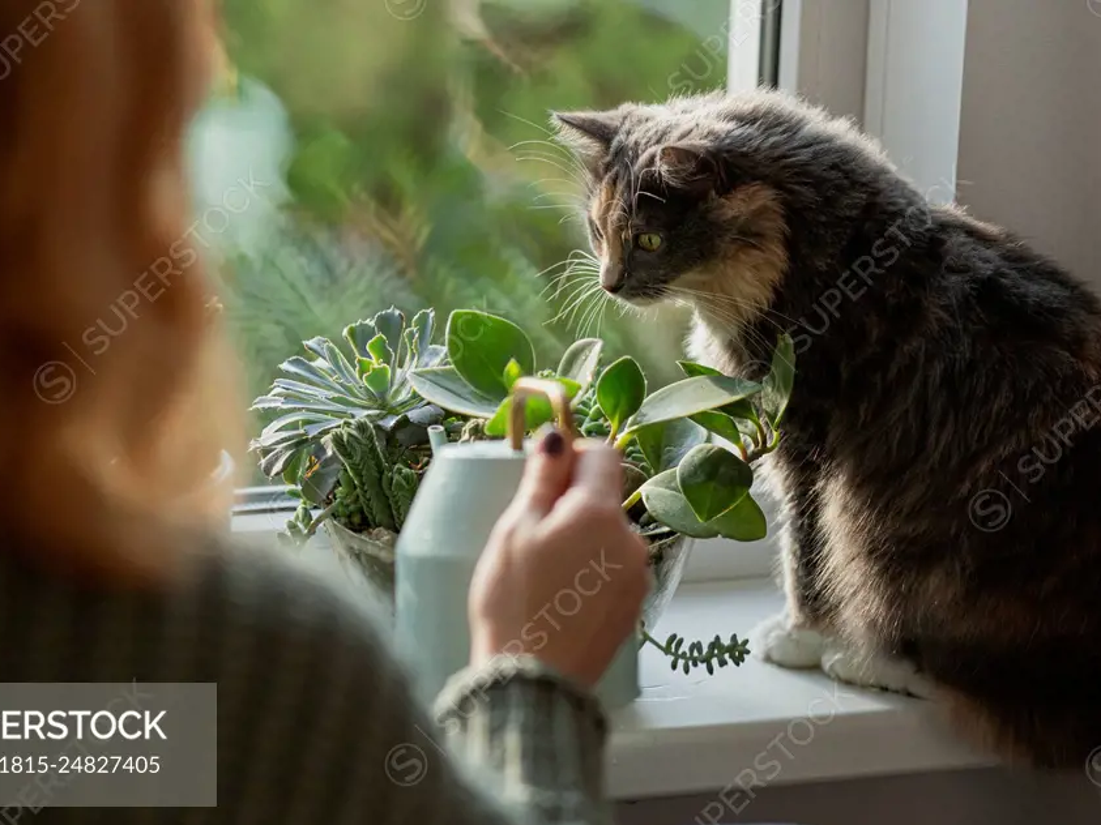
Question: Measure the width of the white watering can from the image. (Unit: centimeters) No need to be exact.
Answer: approx. 14cm

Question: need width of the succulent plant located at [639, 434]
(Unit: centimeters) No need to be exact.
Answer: approx. 20cm

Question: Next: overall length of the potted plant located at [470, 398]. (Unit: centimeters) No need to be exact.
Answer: approx. 28cm

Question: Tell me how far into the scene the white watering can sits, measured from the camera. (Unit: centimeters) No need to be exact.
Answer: approx. 97cm

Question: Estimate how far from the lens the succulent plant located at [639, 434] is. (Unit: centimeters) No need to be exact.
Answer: approx. 104cm

